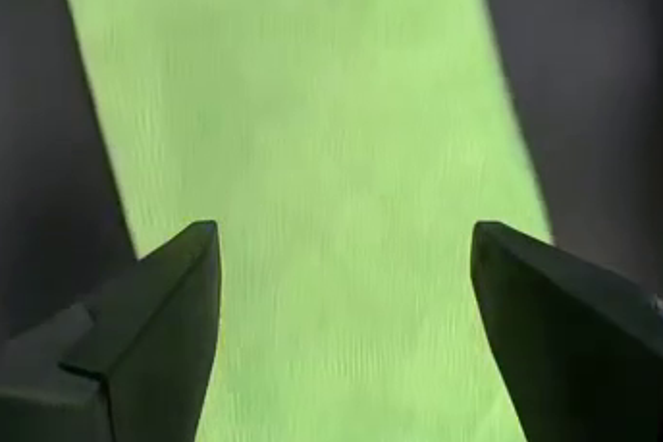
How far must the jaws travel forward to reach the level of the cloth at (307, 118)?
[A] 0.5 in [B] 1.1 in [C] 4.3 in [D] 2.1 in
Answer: C
